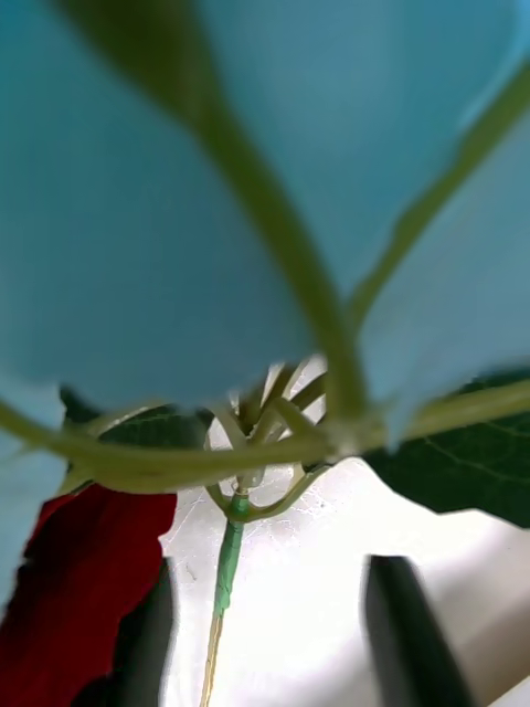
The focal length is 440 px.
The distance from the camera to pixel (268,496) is 0.125 m.
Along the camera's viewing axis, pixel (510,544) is 0.135 m out.
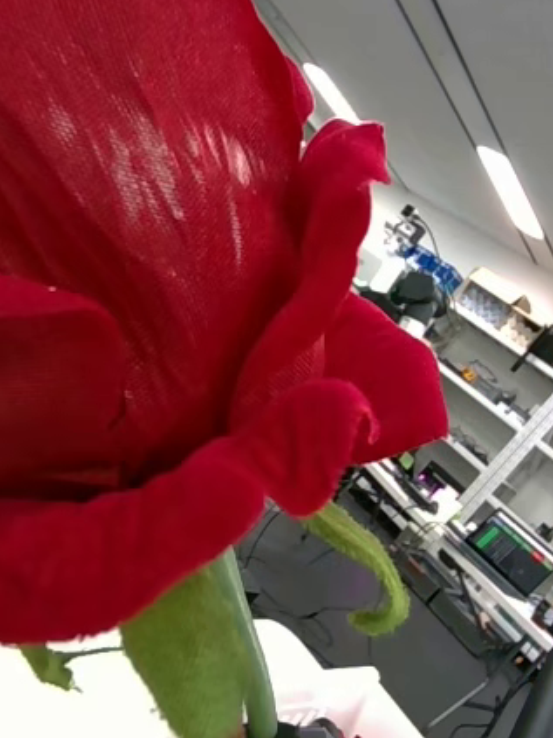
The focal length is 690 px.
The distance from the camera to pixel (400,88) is 5.402 m.
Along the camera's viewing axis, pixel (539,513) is 5.594 m out.
